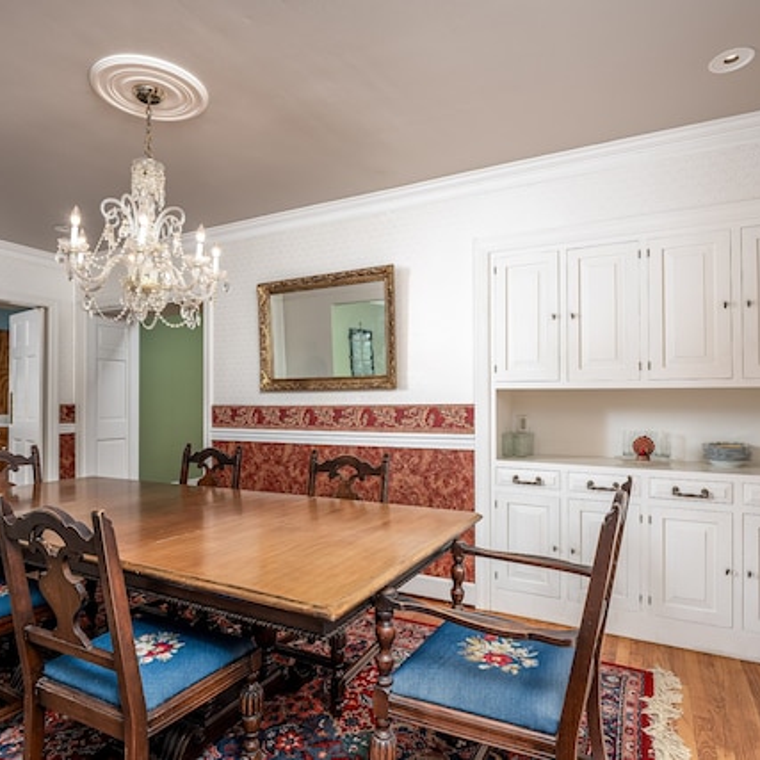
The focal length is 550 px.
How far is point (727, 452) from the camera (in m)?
2.754
